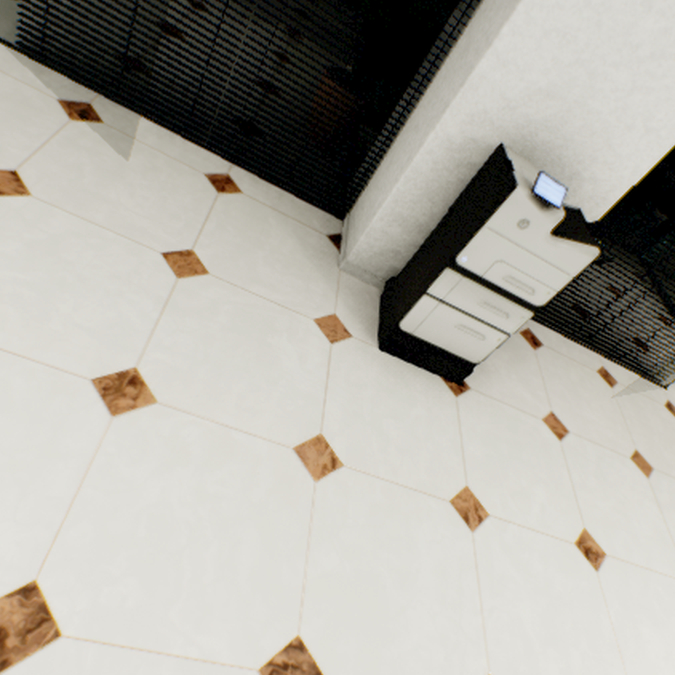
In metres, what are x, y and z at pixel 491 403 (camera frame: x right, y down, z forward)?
(0.87, 0.37, 2.80)

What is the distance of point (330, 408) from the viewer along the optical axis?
2212mm

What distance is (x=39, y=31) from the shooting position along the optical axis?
8.92 feet

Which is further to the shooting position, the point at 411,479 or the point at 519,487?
the point at 519,487

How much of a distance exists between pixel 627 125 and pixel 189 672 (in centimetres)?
266

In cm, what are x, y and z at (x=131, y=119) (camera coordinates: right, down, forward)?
(-110, -117, 286)

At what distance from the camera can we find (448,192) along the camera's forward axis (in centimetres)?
255

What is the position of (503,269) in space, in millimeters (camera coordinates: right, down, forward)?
(743, -302, 2252)

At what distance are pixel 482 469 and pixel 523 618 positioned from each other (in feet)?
2.16

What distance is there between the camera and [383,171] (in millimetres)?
2888

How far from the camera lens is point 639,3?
194 cm

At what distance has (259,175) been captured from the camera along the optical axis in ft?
10.3

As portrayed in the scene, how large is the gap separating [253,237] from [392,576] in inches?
69.5

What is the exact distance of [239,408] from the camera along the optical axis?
1991 millimetres

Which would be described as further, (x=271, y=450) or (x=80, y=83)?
(x=80, y=83)

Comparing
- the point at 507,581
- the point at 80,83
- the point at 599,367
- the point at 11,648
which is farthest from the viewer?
the point at 599,367

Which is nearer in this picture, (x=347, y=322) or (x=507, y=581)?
(x=507, y=581)

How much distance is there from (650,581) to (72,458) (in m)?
2.71

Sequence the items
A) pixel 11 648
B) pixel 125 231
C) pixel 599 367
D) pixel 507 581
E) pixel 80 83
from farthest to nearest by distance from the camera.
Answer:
pixel 599 367, pixel 80 83, pixel 125 231, pixel 507 581, pixel 11 648

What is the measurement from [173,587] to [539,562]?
159cm

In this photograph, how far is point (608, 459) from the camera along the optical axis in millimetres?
3023

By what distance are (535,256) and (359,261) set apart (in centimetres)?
101

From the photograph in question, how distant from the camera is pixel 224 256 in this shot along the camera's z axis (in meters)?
2.51
